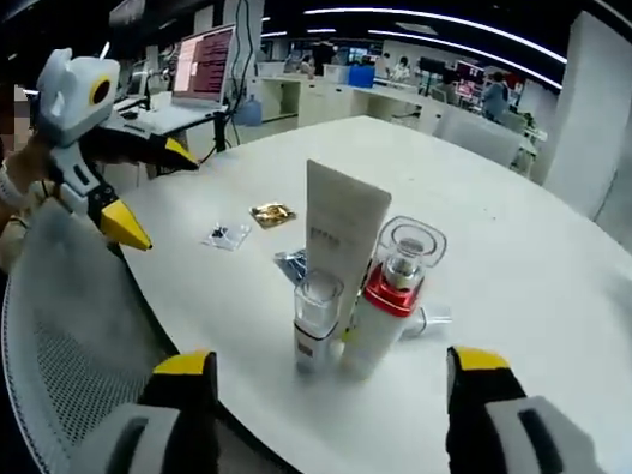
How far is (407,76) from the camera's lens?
13.968 ft

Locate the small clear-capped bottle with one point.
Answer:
[314, 319]

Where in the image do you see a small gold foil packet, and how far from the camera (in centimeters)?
(272,214), 43.1 centimeters

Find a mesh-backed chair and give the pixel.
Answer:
(71,349)

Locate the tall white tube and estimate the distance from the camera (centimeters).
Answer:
[341, 235], 15.9 centimeters

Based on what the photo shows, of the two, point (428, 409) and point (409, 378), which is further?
point (409, 378)

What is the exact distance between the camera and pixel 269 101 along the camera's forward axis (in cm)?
335.7

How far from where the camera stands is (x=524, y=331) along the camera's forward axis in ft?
0.815

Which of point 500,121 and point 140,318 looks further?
point 500,121

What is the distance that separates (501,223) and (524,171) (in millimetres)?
2525

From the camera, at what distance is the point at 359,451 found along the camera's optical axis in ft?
0.529

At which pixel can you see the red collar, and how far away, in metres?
(389, 295), 0.149 metres

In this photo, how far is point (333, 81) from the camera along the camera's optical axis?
8.347 ft

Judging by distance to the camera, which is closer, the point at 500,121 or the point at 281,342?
the point at 281,342

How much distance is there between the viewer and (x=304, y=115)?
2932 millimetres

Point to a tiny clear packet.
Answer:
(228, 237)

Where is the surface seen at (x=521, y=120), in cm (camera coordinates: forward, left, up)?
(227.4, -271.5, 159.5)

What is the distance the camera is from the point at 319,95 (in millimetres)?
2628

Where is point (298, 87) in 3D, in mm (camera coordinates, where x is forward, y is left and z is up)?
(3301, 299, 2242)

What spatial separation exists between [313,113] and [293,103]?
0.969 metres

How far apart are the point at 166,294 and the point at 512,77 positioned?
5650mm

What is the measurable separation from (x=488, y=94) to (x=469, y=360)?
14.125ft

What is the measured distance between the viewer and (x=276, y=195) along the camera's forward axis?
0.484 meters
